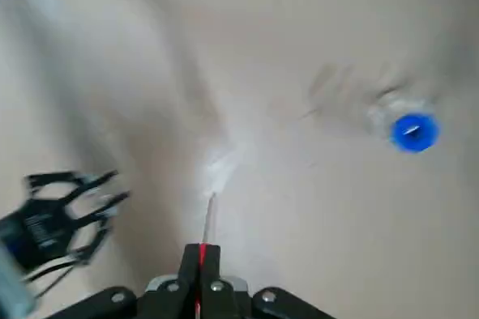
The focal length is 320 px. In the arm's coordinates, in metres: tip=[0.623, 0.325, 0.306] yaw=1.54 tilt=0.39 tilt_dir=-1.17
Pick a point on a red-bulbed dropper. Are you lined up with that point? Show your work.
Red-bulbed dropper: at (209, 222)
Going straight down, the gripper lands at: (293, 132)
Gap right in the image ≈ -0.130 m
Gap up in the image ≈ -0.161 m
Image right, in the arm's axes = (cos(yaw), sin(yaw)) = (cos(1.54), sin(1.54)) = (0.031, 1.000)
Image up, in the arm's axes = (-sin(yaw), cos(yaw)) = (-1.000, 0.031)
Move = gap right × image right + gap up × image up = -0.130 × (0.031, 1.000) + (-0.161) × (-1.000, 0.031) = (0.157, -0.135) m
Target = tip + move = (0.623, 0.325) + (0.157, -0.135) = (0.780, 0.190) m
Distance to move = √(0.157² + (-0.135)²) = 0.207 m
Lined up (within 0.02 m)? 0.207 ≥ 0.02, so no
